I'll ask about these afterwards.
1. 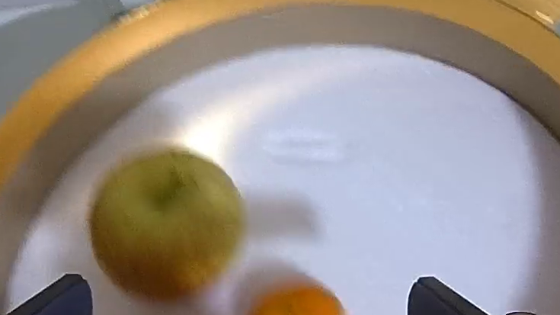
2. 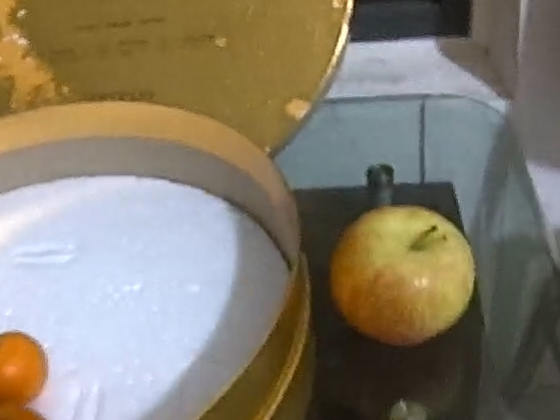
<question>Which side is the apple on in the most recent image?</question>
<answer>right</answer>
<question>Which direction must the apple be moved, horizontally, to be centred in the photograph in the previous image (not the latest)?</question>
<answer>right</answer>
